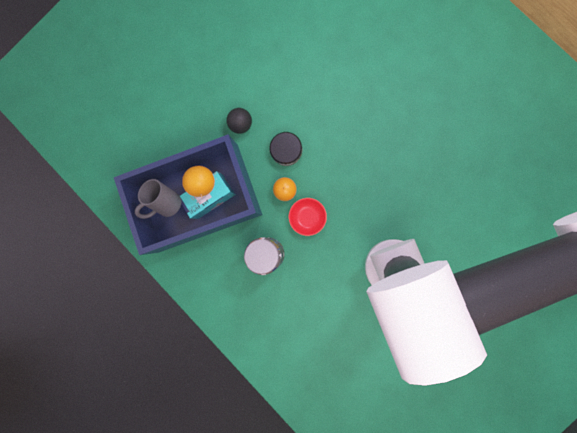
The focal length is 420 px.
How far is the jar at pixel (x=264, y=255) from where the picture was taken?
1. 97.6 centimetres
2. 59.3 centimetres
1
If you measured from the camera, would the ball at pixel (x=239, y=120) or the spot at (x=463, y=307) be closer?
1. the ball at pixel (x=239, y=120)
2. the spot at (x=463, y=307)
2
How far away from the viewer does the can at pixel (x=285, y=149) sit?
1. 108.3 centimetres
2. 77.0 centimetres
1
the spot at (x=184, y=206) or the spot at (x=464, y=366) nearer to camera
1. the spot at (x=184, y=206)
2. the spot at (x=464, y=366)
2
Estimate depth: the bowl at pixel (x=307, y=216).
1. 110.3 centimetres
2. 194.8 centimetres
1
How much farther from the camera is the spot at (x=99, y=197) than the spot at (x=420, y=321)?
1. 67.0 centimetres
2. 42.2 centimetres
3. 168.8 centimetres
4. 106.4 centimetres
1
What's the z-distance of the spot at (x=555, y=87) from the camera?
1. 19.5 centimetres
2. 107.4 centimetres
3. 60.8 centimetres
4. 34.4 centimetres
2
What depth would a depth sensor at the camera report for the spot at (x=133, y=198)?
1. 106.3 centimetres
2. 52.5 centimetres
1
